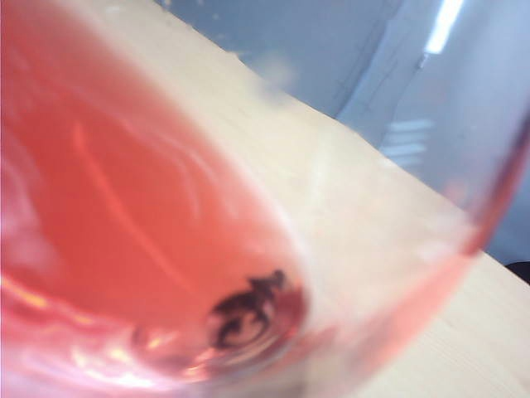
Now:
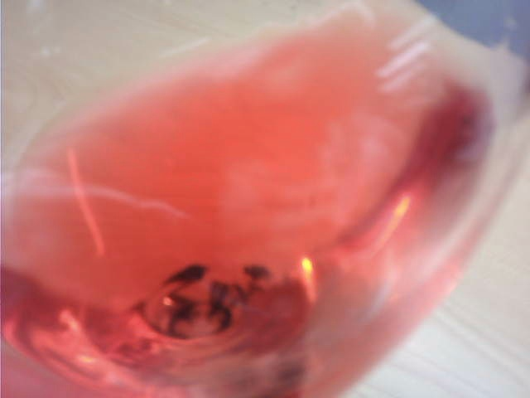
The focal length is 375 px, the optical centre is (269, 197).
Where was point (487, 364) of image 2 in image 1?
out of view
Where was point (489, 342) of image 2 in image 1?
out of view
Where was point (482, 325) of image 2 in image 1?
out of view
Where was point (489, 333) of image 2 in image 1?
out of view
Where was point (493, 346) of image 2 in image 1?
out of view
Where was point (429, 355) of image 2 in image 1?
out of view
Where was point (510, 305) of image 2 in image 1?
out of view
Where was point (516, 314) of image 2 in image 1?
out of view
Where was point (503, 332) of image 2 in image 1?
out of view
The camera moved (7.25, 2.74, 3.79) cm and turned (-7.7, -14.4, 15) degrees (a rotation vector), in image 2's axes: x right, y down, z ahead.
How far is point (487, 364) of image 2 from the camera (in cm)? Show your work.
In image 1: out of view, so can't triangulate
Depth ~ 22.5 cm
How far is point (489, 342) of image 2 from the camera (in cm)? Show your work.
In image 1: out of view, so can't triangulate
Depth ~ 23.4 cm
